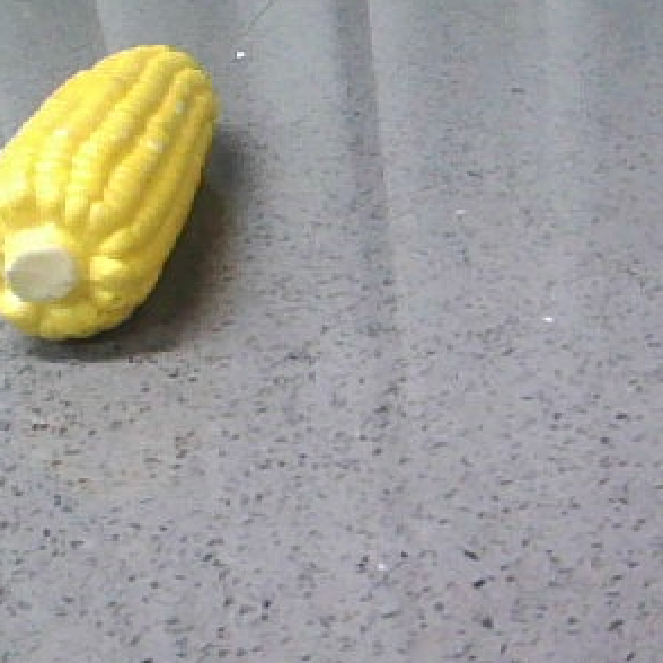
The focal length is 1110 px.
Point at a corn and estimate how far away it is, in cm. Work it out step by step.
Location: (73, 219)
Edge pixels: (16, 133), (174, 238)
Size in the image = √((174 − 16)² + (238 − 133)²) = 190 px
True size ≈ 4.9 cm
Distance = focal length × true size ÷ size in the image = 1110 × 4.9 ÷ 190 = 28.6 cm
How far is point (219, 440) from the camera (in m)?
0.254
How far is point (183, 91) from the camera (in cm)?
34.6
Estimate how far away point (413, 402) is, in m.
0.265
